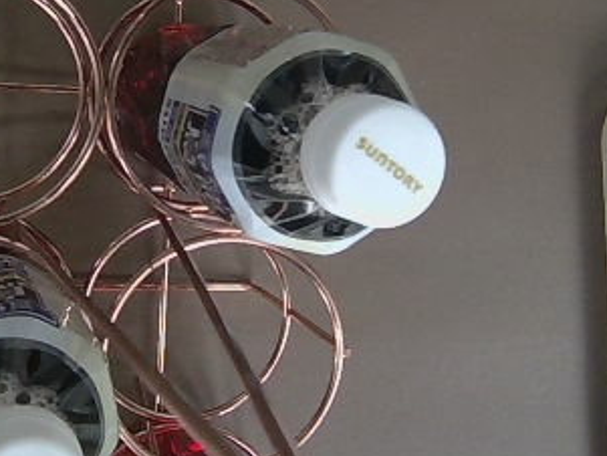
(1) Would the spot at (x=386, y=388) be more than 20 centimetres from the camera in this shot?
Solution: Yes
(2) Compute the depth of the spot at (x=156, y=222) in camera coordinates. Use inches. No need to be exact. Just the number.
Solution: 17
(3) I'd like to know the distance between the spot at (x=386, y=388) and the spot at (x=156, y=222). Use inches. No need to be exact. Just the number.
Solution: 5
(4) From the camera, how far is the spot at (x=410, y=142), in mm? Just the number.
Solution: 224
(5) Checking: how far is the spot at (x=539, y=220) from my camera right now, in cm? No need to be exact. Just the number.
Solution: 47
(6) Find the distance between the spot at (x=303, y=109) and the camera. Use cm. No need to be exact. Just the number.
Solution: 25
